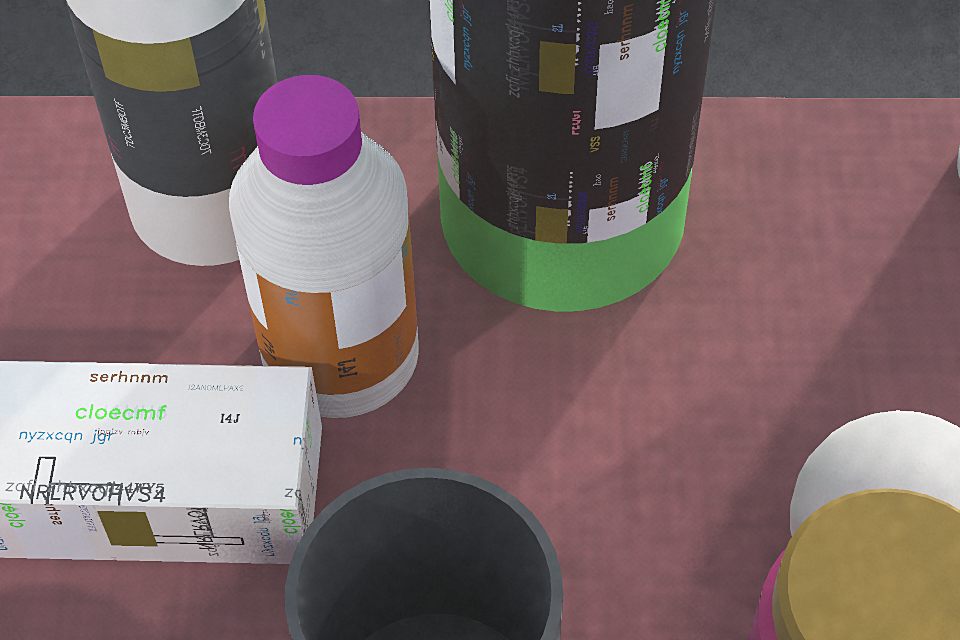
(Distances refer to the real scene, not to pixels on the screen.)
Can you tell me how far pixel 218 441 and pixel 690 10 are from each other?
19.1cm

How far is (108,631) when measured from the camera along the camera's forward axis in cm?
54.9

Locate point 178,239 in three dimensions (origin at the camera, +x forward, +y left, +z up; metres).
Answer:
(0.613, 0.104, 0.028)

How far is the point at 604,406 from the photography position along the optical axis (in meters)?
0.591

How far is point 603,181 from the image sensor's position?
55.3 cm

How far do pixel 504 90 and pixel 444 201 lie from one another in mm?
92

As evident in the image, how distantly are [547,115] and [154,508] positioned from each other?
0.545 ft

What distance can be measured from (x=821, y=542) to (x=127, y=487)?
0.713 ft

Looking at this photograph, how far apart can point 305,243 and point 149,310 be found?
0.120 meters

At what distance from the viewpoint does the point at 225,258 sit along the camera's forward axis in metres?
0.623

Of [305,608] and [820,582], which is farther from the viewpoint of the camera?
[305,608]

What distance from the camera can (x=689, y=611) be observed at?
55.0cm

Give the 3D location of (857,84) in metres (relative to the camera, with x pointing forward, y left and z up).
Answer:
(1.593, -0.340, 0.212)

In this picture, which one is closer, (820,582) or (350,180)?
(820,582)

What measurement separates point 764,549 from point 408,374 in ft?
0.429

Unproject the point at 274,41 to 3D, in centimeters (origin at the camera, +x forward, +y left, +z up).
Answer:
(163.1, 18.9, 25.7)

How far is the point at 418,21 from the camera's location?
5.388 ft

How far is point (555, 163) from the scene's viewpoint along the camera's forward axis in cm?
54.5

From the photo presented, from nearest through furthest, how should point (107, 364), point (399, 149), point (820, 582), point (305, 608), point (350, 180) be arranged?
point (820, 582), point (305, 608), point (350, 180), point (107, 364), point (399, 149)

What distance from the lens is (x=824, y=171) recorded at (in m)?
0.645

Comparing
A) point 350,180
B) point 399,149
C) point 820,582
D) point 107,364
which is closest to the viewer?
point 820,582

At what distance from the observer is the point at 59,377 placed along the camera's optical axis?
1.817ft

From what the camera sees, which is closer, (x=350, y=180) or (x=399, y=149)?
(x=350, y=180)
